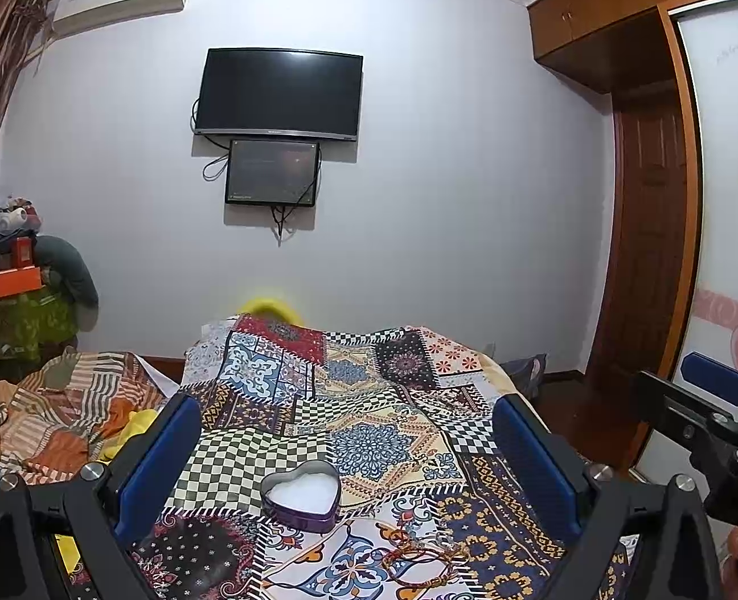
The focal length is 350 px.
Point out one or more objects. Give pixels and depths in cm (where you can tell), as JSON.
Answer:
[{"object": "TV", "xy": [281, 93], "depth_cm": 130.7}, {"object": "open heart-shaped purple box", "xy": [301, 498], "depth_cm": 36.4}, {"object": "crumpled striped cloth", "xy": [62, 415], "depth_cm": 63.2}, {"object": "wardrobe", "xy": [648, 216]}, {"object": "patchwork bedspread", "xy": [375, 387]}, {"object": "cluttered stand", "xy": [22, 318]}]

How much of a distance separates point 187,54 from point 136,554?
6.063 ft

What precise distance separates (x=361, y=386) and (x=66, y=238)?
1.631 metres

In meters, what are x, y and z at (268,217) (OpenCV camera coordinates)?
(-0.446, -0.367, 1.490)

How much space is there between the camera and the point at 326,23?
4.308 ft

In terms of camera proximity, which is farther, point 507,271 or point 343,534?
point 507,271

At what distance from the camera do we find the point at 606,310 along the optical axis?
6.266 feet

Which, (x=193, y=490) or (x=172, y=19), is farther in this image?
(x=172, y=19)

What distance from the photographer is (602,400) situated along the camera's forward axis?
1809 mm

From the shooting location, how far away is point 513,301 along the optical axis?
73.93 inches

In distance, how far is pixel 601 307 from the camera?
1.966 meters

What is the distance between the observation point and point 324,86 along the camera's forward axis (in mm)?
1342

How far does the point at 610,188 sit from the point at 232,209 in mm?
2301

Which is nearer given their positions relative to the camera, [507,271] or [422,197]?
[422,197]

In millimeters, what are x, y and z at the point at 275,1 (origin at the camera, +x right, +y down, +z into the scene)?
(-433, -1484, 1223)

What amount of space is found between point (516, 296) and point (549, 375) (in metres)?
0.692

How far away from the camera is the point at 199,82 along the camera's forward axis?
4.121 ft

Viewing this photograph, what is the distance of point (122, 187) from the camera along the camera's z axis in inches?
50.40
